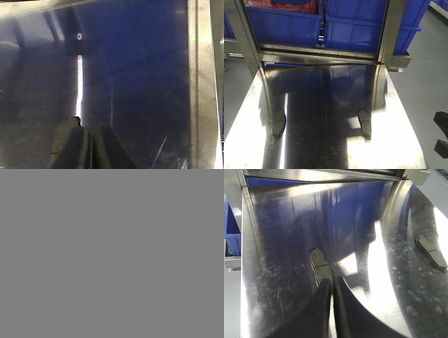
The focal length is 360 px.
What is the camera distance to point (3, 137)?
42.6cm

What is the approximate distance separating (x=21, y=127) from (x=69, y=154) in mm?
354

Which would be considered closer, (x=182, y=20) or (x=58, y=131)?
(x=58, y=131)

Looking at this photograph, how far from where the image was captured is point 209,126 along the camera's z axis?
0.396 meters

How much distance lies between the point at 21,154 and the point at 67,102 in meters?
0.087

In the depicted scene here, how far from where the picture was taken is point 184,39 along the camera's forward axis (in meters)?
0.508

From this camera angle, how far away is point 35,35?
575mm

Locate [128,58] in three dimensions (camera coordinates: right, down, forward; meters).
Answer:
(0.023, -0.036, 0.497)

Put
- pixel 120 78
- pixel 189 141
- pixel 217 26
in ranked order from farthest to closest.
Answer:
1. pixel 217 26
2. pixel 120 78
3. pixel 189 141

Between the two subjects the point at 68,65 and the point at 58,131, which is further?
the point at 68,65

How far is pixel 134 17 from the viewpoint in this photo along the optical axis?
56.4 centimetres

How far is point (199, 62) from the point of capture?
46.7cm

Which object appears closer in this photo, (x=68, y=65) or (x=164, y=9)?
(x=68, y=65)

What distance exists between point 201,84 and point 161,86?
0.046 metres

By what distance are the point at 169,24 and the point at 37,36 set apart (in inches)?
8.19

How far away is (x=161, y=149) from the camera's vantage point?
0.384 metres

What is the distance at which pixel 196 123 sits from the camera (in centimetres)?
40.0

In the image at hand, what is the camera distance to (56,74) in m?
0.495

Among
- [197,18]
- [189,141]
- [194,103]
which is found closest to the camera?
[189,141]

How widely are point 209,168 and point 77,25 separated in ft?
1.036

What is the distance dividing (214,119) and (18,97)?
24.7cm

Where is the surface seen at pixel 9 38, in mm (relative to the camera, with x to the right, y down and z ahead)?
(-170, -76, 581)

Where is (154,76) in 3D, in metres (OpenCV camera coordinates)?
(0.053, -0.011, 0.462)
